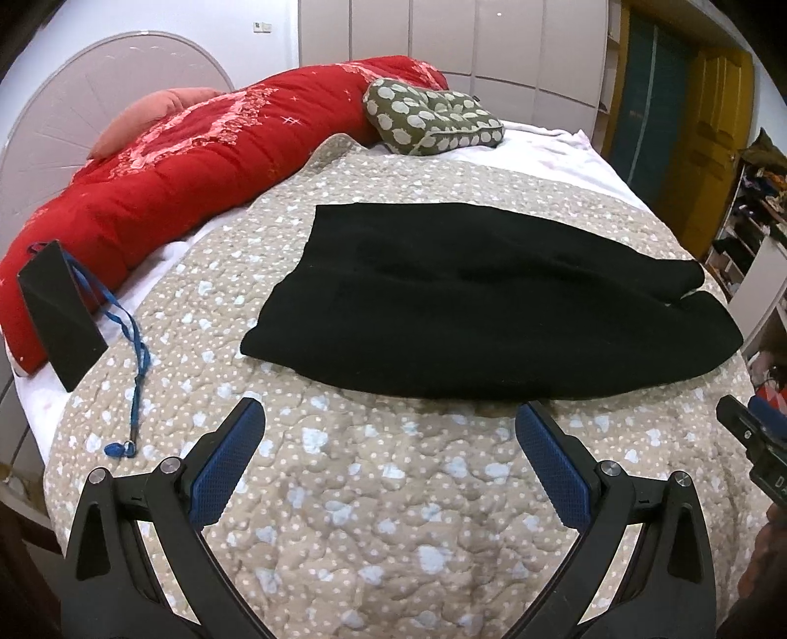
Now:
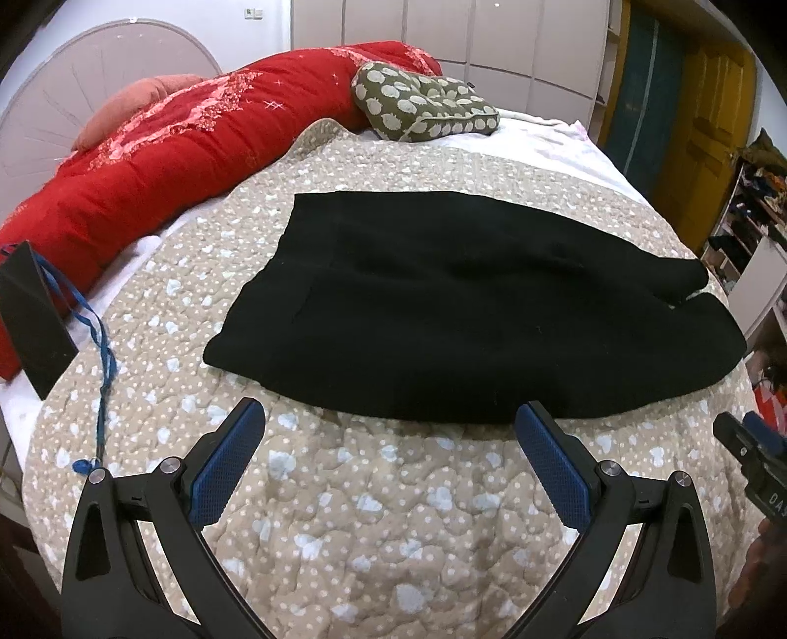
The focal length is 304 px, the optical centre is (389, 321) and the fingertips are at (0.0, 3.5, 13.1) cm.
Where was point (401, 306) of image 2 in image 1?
[418, 304]
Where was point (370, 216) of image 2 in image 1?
[387, 226]
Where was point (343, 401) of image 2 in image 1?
[369, 385]
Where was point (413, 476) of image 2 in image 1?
[432, 448]
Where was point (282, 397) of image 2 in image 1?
[314, 382]
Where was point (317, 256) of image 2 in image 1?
[340, 261]
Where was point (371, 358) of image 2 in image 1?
[394, 347]
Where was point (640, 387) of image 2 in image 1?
[639, 378]
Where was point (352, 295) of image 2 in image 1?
[374, 295]
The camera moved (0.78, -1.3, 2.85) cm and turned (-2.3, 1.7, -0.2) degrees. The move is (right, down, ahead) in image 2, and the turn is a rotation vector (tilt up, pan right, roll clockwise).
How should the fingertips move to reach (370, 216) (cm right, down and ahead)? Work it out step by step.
Match in image 1: (387, 226)
Lens distortion: small
With the camera's turn undone = (387, 226) rotated by (2.3, -1.7, 0.2) degrees = (378, 212)
Disparity in x = 378 - 370 = 8 px, too small to triangulate
Depth by eye ≈ 29.8 cm
Right of the camera ≈ -1.9 cm
Down from the camera ≈ -10.8 cm
From the fingertips = (right, down, depth) - fingertips = (-1.9, -10.8, 29.8) - (0.0, 3.5, 13.1) = (-1.9, -14.3, 16.7) cm
Is that point where the fingertips would close? no
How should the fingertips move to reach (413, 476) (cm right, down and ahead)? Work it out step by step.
Match in image 1: (432, 448)
Lens distortion: too large to triangulate
Depth by eye ≈ 14.9 cm
Right of the camera ≈ 1.3 cm
Down from the camera ≈ 8.4 cm
From the fingertips = (right, down, depth) - fingertips = (1.3, 8.4, 14.9) - (0.0, 3.5, 13.1) = (1.3, 4.9, 1.8) cm
Is that point where the fingertips would close? no
